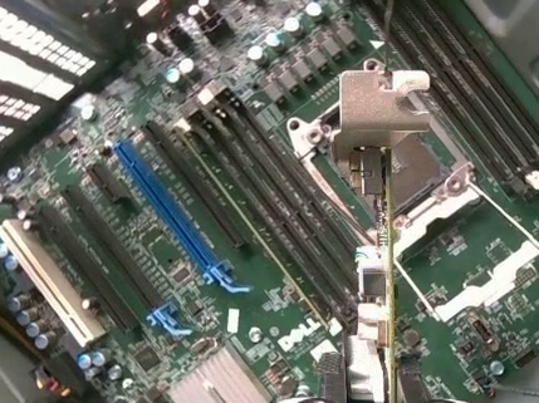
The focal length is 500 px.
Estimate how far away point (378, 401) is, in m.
0.124
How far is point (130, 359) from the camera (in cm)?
29.4
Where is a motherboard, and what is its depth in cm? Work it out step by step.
Pixel: (179, 236)
Endpoints: (99, 391), (512, 67)
Size in the image = √((512 − 99)² + (391 − 67)²) = 525 px
Actual size ≈ 30.9 cm
Distance = focal length × actual size ÷ size in the image = 500 × 30.9 ÷ 525 = 29.4 cm
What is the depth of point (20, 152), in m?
0.296
